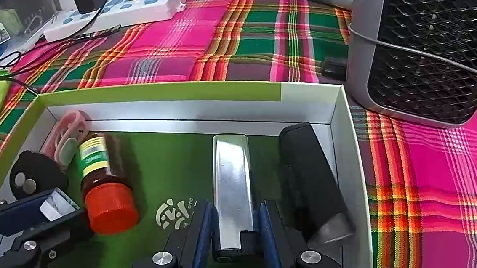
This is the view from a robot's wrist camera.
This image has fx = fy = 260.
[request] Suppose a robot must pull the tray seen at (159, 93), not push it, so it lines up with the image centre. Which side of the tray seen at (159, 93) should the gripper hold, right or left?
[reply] Right.
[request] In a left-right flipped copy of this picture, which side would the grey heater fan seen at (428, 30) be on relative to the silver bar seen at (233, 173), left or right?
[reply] Left.
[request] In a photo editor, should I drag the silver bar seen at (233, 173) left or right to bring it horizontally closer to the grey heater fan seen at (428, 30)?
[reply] Right.
